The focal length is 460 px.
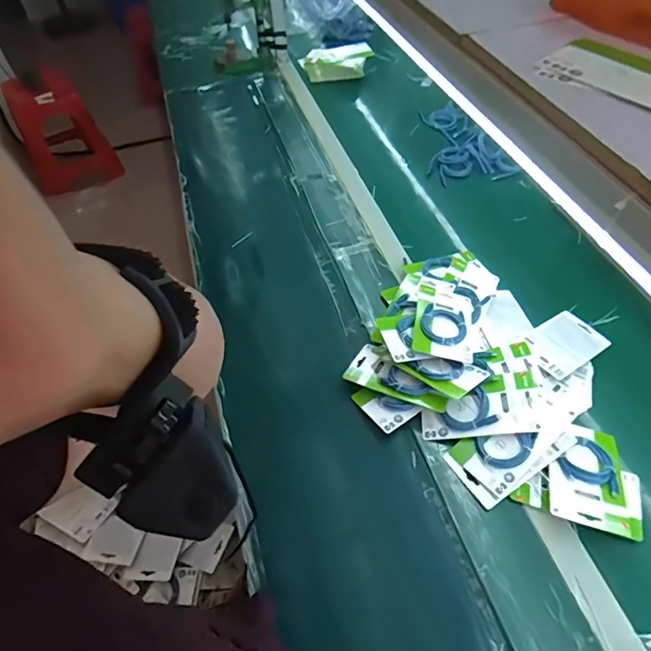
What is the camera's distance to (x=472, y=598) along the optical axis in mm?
607

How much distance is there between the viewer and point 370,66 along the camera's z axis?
1.493 m

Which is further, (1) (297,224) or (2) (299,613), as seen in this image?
(1) (297,224)

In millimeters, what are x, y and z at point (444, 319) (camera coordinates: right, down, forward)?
(206, -10, 801)

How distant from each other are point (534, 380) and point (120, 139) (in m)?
2.410

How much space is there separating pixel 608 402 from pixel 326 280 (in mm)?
556

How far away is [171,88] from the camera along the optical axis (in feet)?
4.863

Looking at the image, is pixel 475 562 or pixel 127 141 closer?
pixel 475 562

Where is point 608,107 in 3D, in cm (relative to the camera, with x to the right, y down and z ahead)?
(39.0, -30.0, 63.8)

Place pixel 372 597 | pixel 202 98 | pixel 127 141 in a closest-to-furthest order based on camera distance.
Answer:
pixel 372 597 < pixel 202 98 < pixel 127 141

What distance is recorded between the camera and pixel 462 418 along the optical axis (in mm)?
728

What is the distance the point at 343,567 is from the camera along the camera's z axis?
2.435 feet

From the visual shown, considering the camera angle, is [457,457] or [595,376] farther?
[595,376]

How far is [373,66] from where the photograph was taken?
1.495 m

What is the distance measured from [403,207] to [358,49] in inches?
29.03

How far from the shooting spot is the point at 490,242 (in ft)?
3.535

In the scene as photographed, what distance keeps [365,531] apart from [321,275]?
19.32 inches

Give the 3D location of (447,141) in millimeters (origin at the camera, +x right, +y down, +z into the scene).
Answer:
(327, -491, 1240)

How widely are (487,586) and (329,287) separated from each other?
0.581m

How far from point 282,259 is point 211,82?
85.8 centimetres

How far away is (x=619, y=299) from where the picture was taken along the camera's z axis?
2.953 feet

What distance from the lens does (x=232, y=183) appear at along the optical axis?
3.778 feet

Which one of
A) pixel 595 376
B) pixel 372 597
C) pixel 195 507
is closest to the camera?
pixel 195 507
